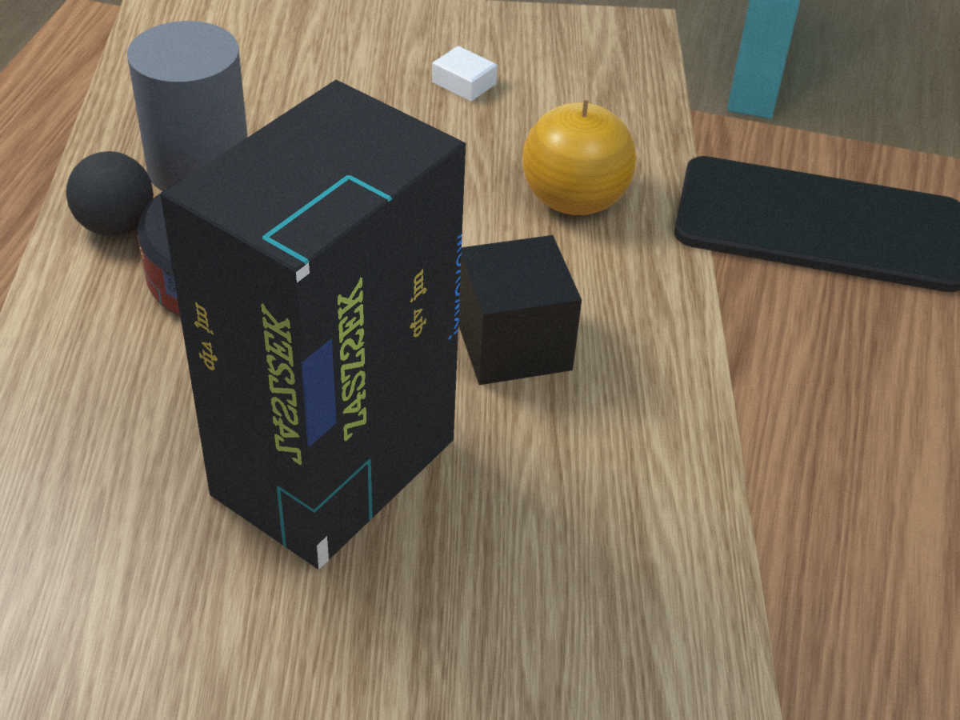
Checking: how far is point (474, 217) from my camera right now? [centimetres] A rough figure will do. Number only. 72
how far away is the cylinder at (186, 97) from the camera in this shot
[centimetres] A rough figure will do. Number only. 67
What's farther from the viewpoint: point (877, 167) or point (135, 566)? point (877, 167)
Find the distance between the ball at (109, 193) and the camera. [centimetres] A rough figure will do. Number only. 66
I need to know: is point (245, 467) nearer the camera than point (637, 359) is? Yes
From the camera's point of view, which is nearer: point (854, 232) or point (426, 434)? point (426, 434)
